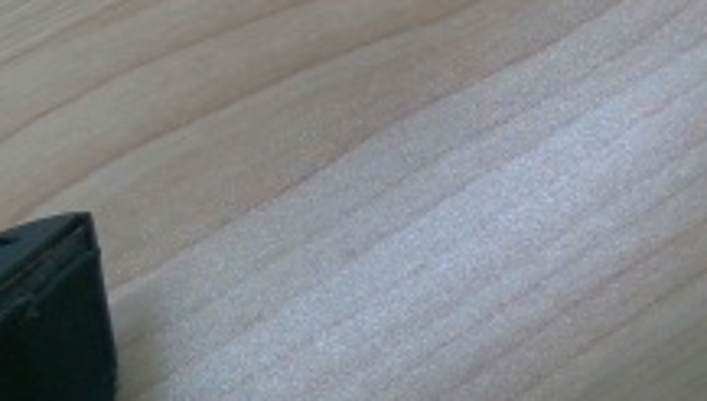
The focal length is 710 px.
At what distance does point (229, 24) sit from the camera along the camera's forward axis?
0.398ft

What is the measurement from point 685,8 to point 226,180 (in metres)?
0.08

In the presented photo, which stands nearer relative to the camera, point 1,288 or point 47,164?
point 1,288

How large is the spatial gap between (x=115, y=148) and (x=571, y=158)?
70 mm

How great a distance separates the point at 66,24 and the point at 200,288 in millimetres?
53

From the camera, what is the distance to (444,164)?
0.355ft

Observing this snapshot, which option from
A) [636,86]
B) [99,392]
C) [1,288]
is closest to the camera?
[1,288]

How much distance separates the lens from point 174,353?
9.8cm

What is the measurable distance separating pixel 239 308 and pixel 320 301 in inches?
0.45

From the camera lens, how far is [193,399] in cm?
9.5

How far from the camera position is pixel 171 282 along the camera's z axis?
10.2 cm

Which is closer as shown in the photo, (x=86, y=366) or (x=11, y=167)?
(x=86, y=366)

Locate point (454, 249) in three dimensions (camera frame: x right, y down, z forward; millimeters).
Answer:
(15, 7, 102)

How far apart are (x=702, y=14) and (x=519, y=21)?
32 millimetres

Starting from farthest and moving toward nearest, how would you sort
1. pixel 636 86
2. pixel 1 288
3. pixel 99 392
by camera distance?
pixel 636 86
pixel 99 392
pixel 1 288

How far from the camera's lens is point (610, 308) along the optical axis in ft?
0.32

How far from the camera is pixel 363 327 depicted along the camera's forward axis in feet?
0.32

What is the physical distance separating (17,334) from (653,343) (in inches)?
3.08

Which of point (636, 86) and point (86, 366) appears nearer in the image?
point (86, 366)

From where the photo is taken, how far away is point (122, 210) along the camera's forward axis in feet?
0.35

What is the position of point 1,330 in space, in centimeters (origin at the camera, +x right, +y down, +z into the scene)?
(-3.2, 1.2, 6.7)

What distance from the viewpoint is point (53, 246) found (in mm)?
78

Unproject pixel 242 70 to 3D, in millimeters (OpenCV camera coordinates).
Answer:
(-17, -21, 117)
